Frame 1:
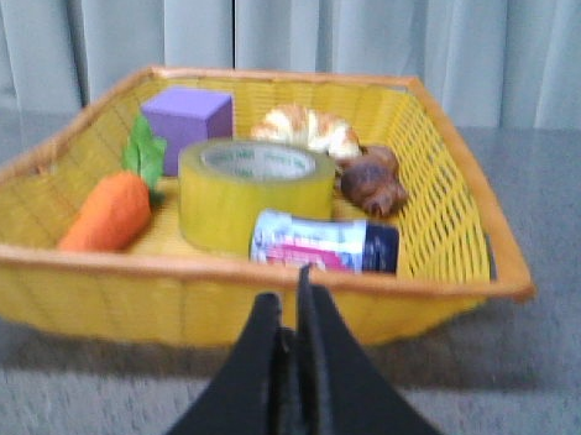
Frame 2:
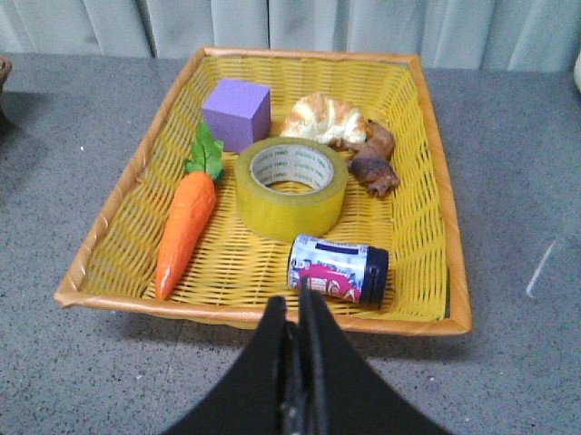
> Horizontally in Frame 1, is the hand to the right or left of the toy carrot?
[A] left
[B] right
B
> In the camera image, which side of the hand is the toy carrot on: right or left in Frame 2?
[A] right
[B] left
B
